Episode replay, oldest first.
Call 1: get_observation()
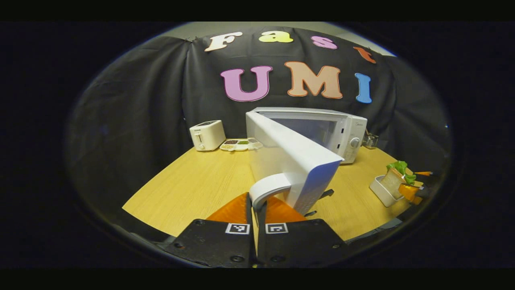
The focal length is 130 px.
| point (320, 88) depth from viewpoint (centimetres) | 61.0 |
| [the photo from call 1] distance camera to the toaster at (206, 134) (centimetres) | 56.8 |
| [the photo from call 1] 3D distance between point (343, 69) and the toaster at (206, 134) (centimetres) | 93.8 |
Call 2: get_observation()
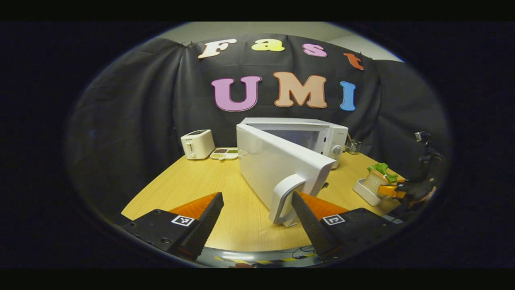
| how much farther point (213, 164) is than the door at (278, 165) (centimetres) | 35.6 |
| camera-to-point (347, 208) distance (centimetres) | 26.7 |
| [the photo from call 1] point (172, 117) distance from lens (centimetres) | 66.1 |
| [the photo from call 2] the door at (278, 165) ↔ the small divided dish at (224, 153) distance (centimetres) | 51.8 |
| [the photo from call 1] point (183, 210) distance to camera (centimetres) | 25.1 |
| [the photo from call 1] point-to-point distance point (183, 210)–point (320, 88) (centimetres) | 87.4 |
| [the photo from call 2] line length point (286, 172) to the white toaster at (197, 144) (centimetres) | 50.9 |
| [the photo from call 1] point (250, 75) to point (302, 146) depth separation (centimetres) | 51.2 |
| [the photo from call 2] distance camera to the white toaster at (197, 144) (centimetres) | 57.7 |
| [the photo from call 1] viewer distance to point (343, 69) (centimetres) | 53.8 |
